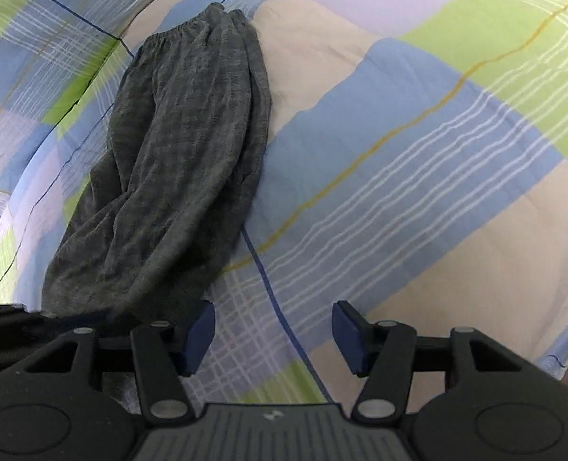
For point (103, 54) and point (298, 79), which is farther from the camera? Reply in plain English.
Checking point (103, 54) against point (298, 79), the farther from the camera turns out to be point (103, 54).
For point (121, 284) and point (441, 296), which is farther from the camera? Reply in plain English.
Checking point (121, 284) against point (441, 296), the farther from the camera turns out to be point (121, 284).
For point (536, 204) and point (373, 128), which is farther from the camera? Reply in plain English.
Checking point (536, 204) against point (373, 128), the farther from the camera turns out to be point (373, 128).
